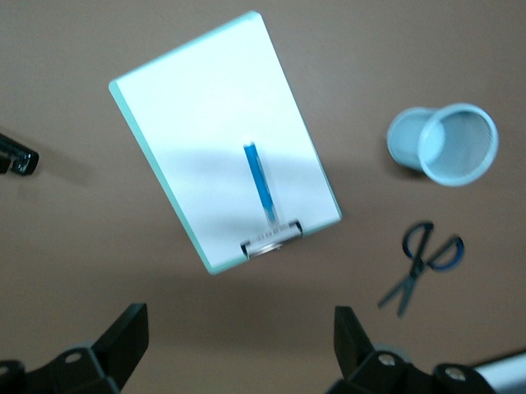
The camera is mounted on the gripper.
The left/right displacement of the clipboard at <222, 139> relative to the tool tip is 4.6 centimeters left.
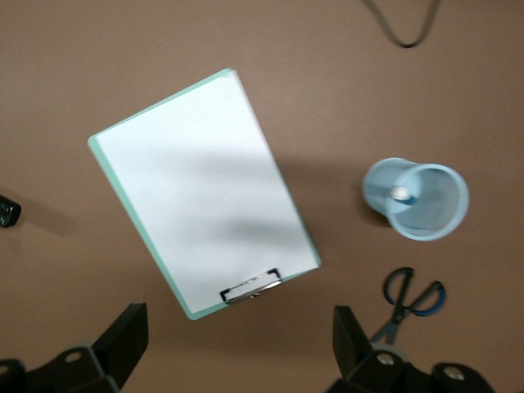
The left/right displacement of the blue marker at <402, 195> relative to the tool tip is 15.8 centimeters right.
